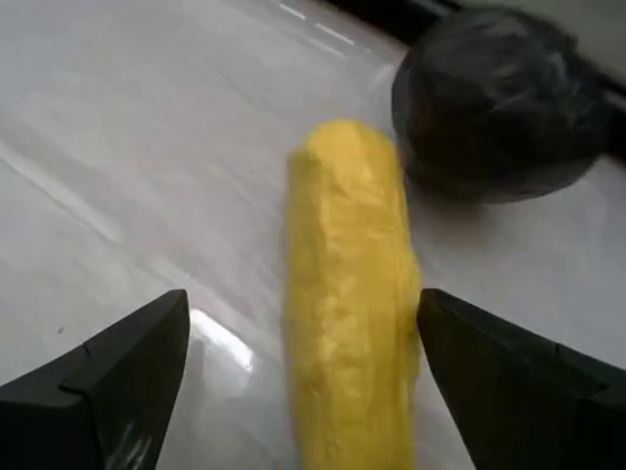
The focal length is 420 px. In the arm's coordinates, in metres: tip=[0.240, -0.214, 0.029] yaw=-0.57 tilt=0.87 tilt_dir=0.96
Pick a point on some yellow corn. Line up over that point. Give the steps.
Yellow corn: pixel (350, 282)
Going straight down, the gripper lands at: (303, 310)
Gap right in the picture ≈ 0.011 m
Gap up in the picture ≈ 0.006 m
Picture right, in the arm's axes = (cos(yaw), sin(yaw)) = (cos(-0.57), sin(-0.57)) = (0.842, -0.540)
Picture up, in the arm's axes = (-sin(yaw), cos(yaw)) = (0.540, 0.842)
Move = gap right × picture right + gap up × picture up = 0.011 × (0.842, -0.540) + 0.006 × (0.540, 0.842) = (0.013, -0.001) m
New position = tip + move = (0.240, -0.214) + (0.013, -0.001) = (0.253, -0.215) m
Distance to move = √(0.013² + (-0.001)²) = 0.013 m
Lined up to begin with (within 0.02 m)? 0.013 < 0.02, so yes
